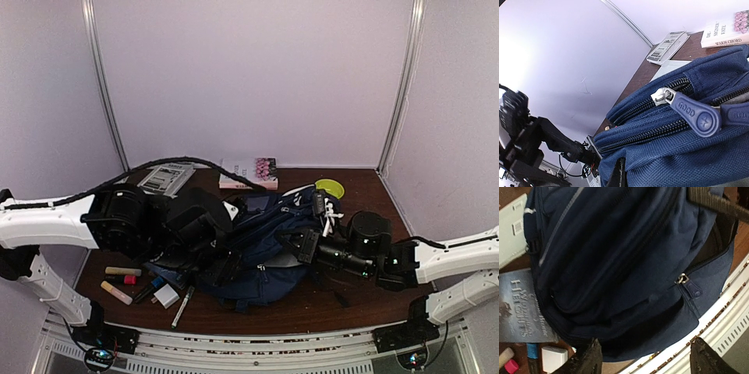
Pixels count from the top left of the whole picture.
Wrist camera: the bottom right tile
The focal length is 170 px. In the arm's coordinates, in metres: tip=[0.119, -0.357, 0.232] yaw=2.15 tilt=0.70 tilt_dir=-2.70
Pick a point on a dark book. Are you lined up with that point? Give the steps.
Dark book: pixel (514, 305)
Spot straight below the gripper: (639, 332)
Error right in the picture ≈ -0.244 m
Error up in the picture ≈ 0.005 m
Picture right, in the arm's axes = (cos(yaw), sin(yaw)) = (cos(2.15), sin(2.15)) = (-0.547, 0.837)
Picture up, in the arm's axes = (-sin(yaw), cos(yaw)) = (-0.837, -0.547)
Move = error right × picture right + error up × picture up = -0.244 × (-0.547, 0.837) + 0.005 × (-0.837, -0.547) = (0.129, -0.207) m
New position = tip + move = (0.119, -0.357) + (0.129, -0.207) = (0.248, -0.564) m
Distance to move = √(0.129² + (-0.207)²) = 0.244 m
Lined up (within 0.02 m)? 0.244 ≥ 0.02, so no
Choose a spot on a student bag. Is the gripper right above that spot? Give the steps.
Student bag: pixel (625, 250)
Spot straight below the gripper: (639, 332)
Error right in the picture ≈ -0.014 m
Error up in the picture ≈ 0.058 m
Picture right, in the arm's axes = (cos(yaw), sin(yaw)) = (cos(2.15), sin(2.15)) = (-0.547, 0.837)
Picture up, in the arm's axes = (-sin(yaw), cos(yaw)) = (-0.837, -0.547)
Move = error right × picture right + error up × picture up = -0.014 × (-0.547, 0.837) + 0.058 × (-0.837, -0.547) = (-0.041, -0.043) m
New position = tip + move = (0.119, -0.357) + (-0.041, -0.043) = (0.078, -0.400) m
Distance to move = √((-0.041)² + (-0.043)²) = 0.059 m
Lined up (within 0.02 m)? 0.059 ≥ 0.02, so no
